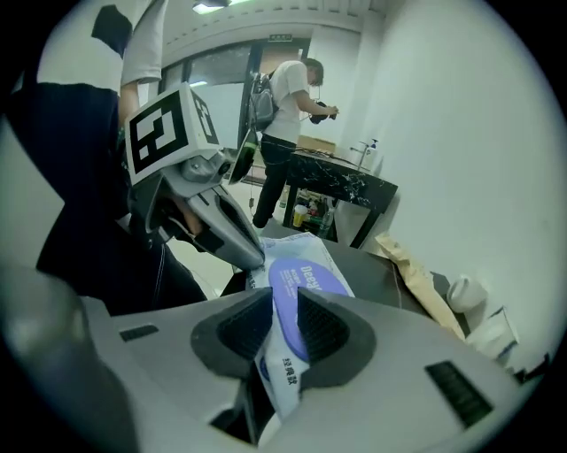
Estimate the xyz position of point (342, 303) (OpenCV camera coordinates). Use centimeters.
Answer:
(3.8, 5.1, 7.5)

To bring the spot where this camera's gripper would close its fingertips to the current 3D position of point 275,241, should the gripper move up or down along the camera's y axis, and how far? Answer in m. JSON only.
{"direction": "up", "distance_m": 0.029}

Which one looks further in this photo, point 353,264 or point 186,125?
point 353,264

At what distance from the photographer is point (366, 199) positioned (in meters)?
0.55

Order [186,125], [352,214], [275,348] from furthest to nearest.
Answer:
[352,214]
[275,348]
[186,125]

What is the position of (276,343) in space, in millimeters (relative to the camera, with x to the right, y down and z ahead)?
(-5, 99, 89)

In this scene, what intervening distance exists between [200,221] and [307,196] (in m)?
1.39

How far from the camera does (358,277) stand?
17.9 cm

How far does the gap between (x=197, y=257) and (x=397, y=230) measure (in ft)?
4.57

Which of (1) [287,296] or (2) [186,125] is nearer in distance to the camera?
(2) [186,125]

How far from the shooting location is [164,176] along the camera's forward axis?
7.4 centimetres

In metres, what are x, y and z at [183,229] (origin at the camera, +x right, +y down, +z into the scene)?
(-0.091, 0.004, 0.106)

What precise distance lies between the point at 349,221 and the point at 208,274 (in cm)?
115.9

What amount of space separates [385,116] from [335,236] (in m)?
0.99

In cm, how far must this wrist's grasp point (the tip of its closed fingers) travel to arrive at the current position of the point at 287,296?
1.8

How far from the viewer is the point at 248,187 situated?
6.928 feet

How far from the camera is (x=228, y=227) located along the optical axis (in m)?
0.12

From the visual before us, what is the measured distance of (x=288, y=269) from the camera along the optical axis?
0.14m

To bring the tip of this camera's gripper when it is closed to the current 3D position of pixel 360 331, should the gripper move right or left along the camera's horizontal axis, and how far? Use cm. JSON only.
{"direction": "right", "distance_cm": 4.2}

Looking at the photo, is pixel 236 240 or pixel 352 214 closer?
pixel 236 240

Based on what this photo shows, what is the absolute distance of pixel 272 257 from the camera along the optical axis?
0.16 metres

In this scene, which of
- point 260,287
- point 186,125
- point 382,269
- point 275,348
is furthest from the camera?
point 382,269

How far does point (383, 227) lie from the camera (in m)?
0.56

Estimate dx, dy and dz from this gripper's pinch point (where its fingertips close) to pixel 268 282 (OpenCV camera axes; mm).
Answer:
(-8, 8, 27)

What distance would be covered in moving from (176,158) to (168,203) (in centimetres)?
4.7

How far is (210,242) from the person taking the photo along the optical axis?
11.3 cm

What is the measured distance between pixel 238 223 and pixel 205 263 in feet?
3.63
